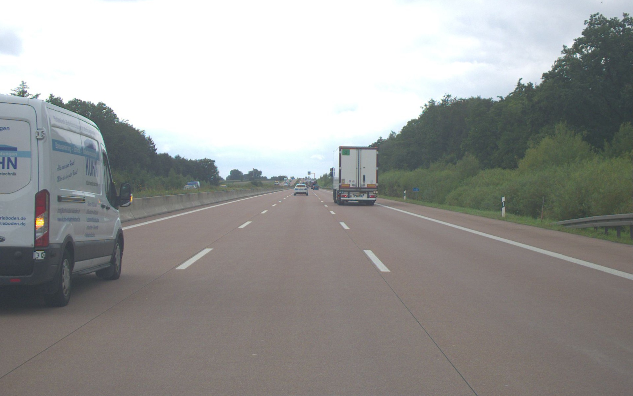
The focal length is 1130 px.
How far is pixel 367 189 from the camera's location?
73903 mm

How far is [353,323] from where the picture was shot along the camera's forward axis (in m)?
12.4

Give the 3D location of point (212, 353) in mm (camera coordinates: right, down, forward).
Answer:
(-907, 1412, 10087)

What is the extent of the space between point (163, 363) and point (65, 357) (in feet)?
2.98

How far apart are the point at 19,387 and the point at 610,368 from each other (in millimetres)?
4812

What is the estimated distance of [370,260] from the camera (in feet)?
72.9

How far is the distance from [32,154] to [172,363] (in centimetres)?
311

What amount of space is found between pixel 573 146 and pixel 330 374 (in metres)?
57.6

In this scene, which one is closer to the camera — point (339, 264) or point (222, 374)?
point (222, 374)

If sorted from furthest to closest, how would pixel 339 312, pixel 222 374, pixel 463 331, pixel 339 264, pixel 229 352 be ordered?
pixel 339 264 > pixel 339 312 > pixel 463 331 > pixel 229 352 > pixel 222 374

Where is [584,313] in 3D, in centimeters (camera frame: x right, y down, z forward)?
(321, 142, 1343)

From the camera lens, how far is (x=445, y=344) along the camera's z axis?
1083 cm

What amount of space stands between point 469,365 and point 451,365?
6.2 inches

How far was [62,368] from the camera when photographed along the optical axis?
924 centimetres

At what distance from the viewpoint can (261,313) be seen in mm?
13103

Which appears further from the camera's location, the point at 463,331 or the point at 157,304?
the point at 157,304

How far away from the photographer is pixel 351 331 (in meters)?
11.7

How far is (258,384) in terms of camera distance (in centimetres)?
866

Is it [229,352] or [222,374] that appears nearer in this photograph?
[222,374]

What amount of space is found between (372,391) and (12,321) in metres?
4.26

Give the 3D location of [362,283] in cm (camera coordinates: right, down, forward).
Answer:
(73, 135, 1721)

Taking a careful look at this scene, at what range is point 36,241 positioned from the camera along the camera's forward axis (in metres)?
11.6

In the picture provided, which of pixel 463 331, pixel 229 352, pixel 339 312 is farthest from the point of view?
pixel 339 312
